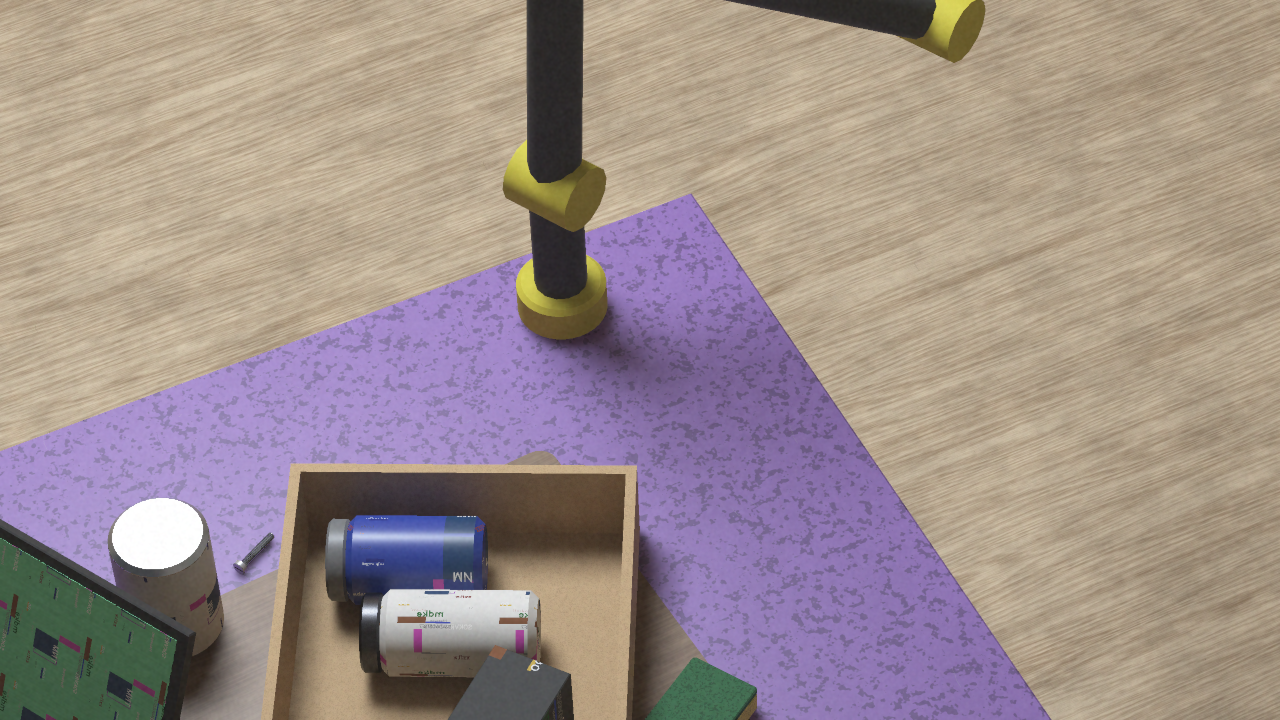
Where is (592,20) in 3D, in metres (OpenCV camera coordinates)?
(-0.052, -0.373, 4.316)

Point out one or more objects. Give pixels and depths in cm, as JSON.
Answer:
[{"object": "can", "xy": [169, 564], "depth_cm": 284.6}]

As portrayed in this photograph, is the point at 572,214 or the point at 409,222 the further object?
the point at 409,222

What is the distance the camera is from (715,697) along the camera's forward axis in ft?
9.381

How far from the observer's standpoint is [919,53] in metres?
4.268

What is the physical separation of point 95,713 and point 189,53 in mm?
1640

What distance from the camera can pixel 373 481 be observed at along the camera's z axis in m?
2.951

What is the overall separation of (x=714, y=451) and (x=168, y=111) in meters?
1.369

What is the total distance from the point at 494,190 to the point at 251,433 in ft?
3.669

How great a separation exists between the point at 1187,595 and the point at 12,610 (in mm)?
1386

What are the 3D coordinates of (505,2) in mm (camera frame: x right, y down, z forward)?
(-148, -394, 4339)

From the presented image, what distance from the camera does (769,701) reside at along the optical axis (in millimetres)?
2887

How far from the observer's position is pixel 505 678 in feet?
9.218

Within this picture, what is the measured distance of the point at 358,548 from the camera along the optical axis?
9.531ft

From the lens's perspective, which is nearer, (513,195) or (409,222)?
(513,195)

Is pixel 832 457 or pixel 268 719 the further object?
pixel 832 457

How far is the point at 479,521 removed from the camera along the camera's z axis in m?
2.925

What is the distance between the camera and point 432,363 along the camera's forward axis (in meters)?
3.111
